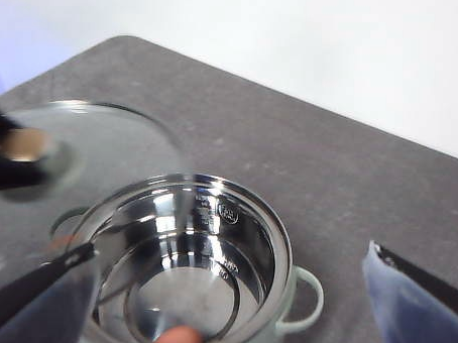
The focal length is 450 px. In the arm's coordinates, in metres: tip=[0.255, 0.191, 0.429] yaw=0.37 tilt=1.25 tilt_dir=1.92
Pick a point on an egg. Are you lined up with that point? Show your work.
Egg: at (181, 338)
Spot straight below the gripper: below the image
Error right in the image ≈ -0.029 m
Error up in the image ≈ 0.156 m
Image right, in the arm's axes = (cos(yaw), sin(yaw)) = (cos(0.37), sin(0.37)) = (0.932, 0.362)
Image up, in the arm's axes = (-sin(yaw), cos(yaw)) = (-0.362, 0.932)
Move = error right × image right + error up × image up = -0.029 × (0.932, 0.362) + 0.156 × (-0.362, 0.932) = (-0.084, 0.135) m
Goal = tip + move = (0.255, 0.191) + (-0.084, 0.135) = (0.171, 0.326) m
Length of the move = √((-0.084)² + 0.135²) = 0.159 m
Lined up (within 0.02 m)? 0.159 ≥ 0.02, so no
